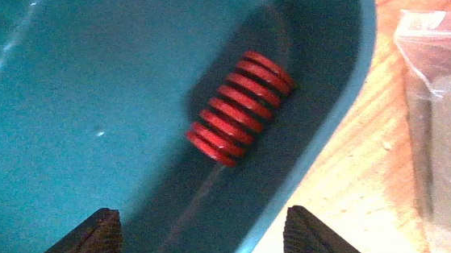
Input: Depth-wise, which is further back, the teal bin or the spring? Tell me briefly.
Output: My answer is the teal bin.
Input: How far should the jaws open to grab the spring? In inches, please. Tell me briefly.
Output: 1.2 inches or so.
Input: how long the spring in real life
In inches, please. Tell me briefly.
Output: I'd say 2.1 inches.
